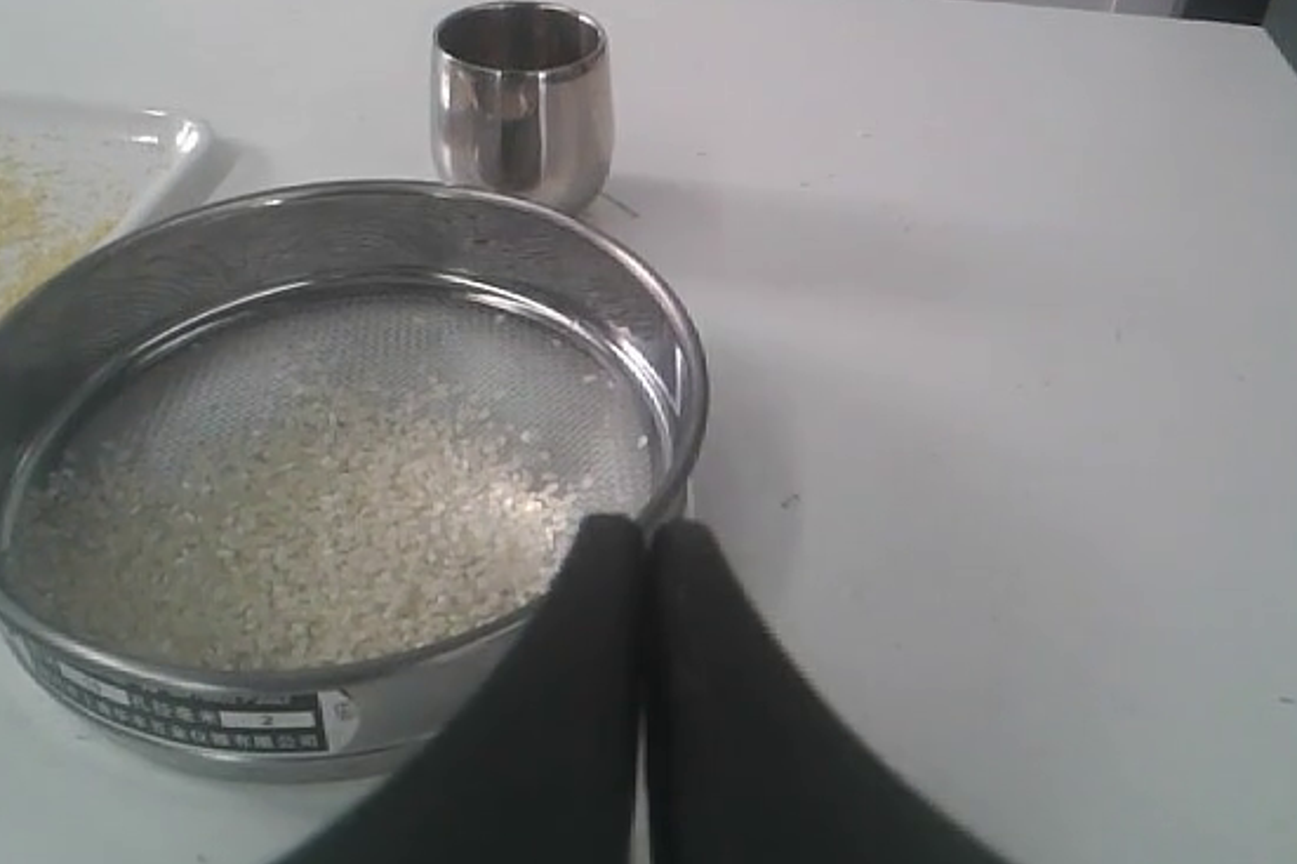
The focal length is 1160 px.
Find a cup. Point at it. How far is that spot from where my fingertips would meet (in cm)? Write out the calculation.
Where the fingertips would meet: at (641, 601), depth: about 12.0 cm
Cup: at (521, 90), depth: about 44.2 cm
Ahead = object depth - fingertip depth = 44.2 - 12.0 = 32.2 cm
Right of the fingertips: about -4.7 cm
Down from the fingertips: about -10.9 cm
Distance = sqrt(ahead^2 + right^2 + down^2) = sqrt(32.2^2 + (-4.7)^2 + (-10.9)^2) = 34.3 cm
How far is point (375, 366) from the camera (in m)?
0.414
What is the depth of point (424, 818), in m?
0.066
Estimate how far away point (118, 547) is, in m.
0.342
